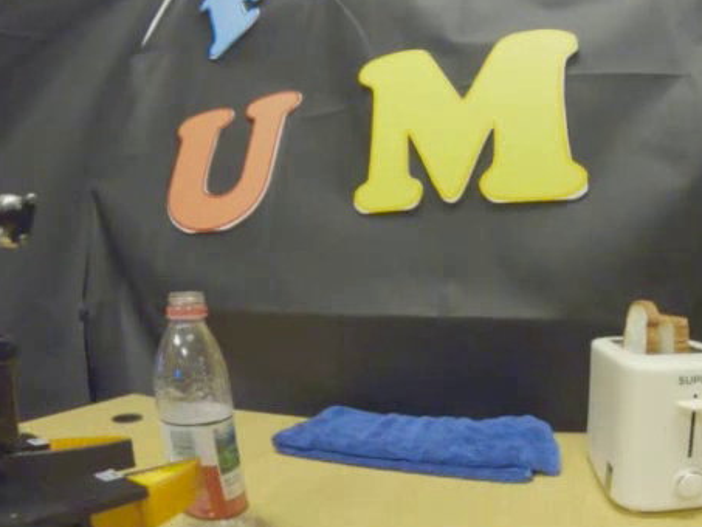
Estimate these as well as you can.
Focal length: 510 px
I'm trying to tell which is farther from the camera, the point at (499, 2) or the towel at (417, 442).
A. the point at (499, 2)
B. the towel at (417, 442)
A
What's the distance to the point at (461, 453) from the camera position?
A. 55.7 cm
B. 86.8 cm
A
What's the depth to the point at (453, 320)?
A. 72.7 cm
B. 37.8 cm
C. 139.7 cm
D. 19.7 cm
A
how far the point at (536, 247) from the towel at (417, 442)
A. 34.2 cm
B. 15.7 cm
A
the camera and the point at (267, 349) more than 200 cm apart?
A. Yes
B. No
B
